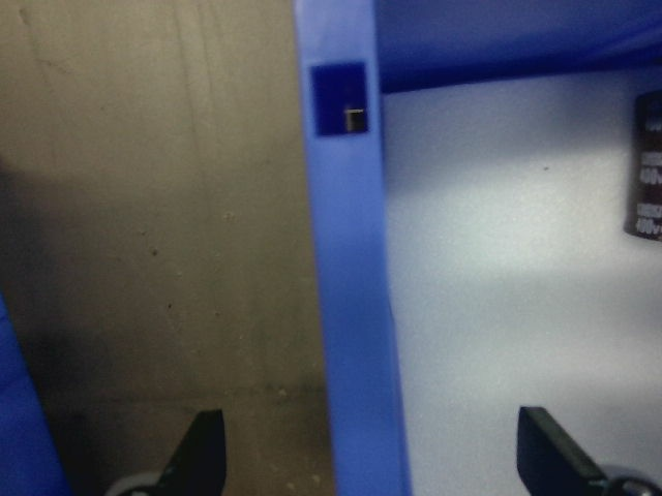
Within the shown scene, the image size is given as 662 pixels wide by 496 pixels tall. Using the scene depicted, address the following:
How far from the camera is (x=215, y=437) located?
5.31 inches

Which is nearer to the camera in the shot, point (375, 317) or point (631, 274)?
point (375, 317)

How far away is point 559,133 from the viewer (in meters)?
0.176

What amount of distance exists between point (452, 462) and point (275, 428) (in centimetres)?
8.5

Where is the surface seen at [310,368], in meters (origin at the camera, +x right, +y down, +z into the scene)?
(-0.012, 0.058, 0.227)

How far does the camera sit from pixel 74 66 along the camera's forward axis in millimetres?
204

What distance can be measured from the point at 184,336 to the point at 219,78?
120 millimetres

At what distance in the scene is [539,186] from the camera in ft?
0.594

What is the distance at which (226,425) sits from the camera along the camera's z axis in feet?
0.782

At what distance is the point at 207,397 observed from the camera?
0.235m

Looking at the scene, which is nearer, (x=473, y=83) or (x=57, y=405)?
(x=473, y=83)

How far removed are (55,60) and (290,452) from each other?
0.689 ft

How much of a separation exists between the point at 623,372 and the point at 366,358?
0.163m

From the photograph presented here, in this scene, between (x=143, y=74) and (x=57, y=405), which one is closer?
(x=143, y=74)

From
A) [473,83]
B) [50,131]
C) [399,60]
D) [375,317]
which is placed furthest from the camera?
[50,131]

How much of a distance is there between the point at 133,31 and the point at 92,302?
124 mm

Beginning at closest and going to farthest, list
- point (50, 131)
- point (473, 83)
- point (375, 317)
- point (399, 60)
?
point (375, 317) → point (399, 60) → point (473, 83) → point (50, 131)

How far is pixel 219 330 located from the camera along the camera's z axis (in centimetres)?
22.7

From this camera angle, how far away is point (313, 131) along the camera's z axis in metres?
0.077

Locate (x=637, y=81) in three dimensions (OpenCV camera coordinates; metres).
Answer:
(0.107, -0.059, 0.169)

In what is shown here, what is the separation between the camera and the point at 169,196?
0.213 meters

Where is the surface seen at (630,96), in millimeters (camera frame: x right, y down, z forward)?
(105, -54, 170)

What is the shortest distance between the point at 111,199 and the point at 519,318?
0.185 m
